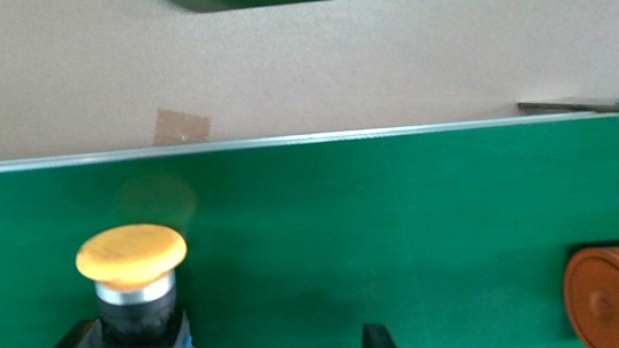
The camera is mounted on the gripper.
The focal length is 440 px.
Seen from the camera, does reaching the orange button near (596, 277) from its left put the hand between the yellow button near (126, 258) and the orange button near (596, 277)?
Yes.
Trimming the picture from its right side, which would disappear sooner: the yellow button near (126, 258) or the orange button near (596, 277)?
The orange button.
